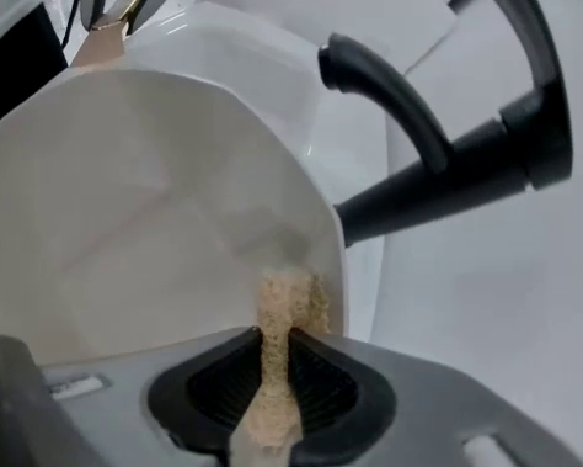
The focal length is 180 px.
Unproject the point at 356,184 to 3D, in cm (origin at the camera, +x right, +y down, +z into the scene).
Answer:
(7.3, -5.5, 20.2)

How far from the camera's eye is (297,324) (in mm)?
107

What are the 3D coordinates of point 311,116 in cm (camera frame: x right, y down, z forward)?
(2.7, -14.8, 21.3)

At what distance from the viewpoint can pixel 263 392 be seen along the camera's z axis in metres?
0.096

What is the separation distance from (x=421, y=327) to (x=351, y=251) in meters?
0.094

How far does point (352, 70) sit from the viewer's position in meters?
0.066

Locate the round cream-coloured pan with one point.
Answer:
(130, 203)

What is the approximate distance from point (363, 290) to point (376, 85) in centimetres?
16.0

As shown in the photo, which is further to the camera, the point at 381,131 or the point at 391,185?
the point at 381,131

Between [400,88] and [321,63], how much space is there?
0.125 feet

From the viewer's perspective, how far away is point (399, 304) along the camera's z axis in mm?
165

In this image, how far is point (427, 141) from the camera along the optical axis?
7.7 centimetres

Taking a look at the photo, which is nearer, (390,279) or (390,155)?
(390,279)

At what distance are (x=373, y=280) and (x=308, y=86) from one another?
290 millimetres

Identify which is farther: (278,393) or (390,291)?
(390,291)

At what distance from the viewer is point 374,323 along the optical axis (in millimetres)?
171

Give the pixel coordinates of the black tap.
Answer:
(474,159)

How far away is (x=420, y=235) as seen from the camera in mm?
176

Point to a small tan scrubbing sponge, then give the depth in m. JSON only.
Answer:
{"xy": [283, 302], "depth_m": 0.109}

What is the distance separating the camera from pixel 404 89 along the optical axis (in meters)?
0.066
